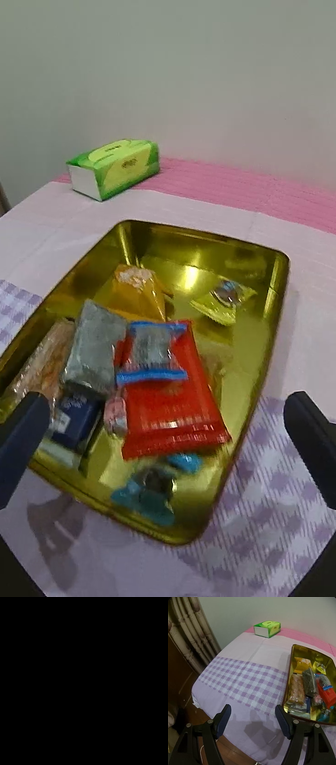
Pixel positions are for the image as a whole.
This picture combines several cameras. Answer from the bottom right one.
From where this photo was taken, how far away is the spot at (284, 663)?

~248 mm

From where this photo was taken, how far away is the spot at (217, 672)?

~277 mm

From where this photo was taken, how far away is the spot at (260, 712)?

~178 mm

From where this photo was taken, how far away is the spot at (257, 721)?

~167 mm

